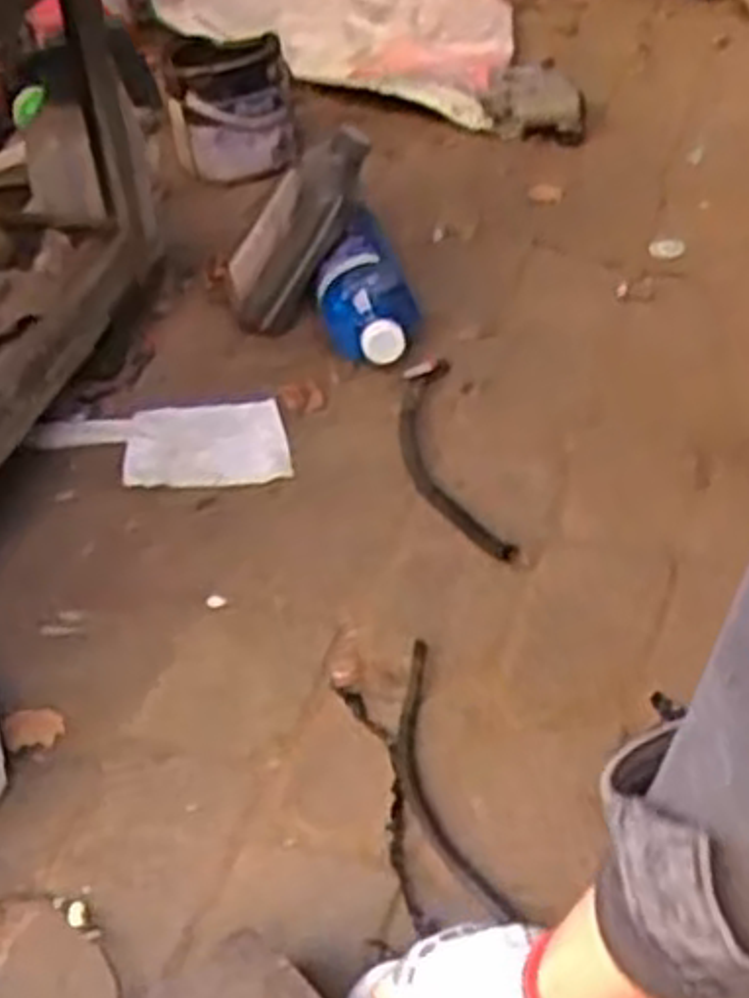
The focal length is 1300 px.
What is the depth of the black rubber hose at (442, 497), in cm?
112.4
